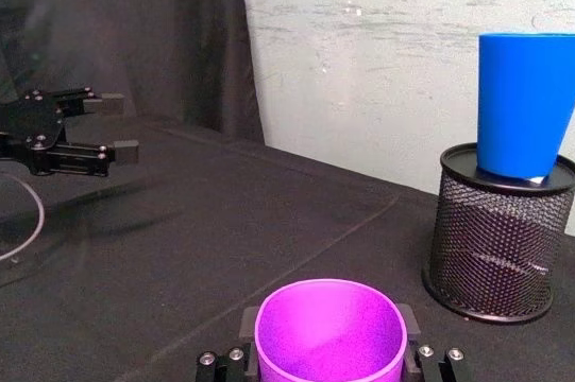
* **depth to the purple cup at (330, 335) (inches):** 6.6
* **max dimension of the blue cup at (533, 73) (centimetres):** 8.4
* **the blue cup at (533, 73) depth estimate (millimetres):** 224
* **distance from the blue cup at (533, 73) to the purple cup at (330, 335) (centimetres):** 17.5
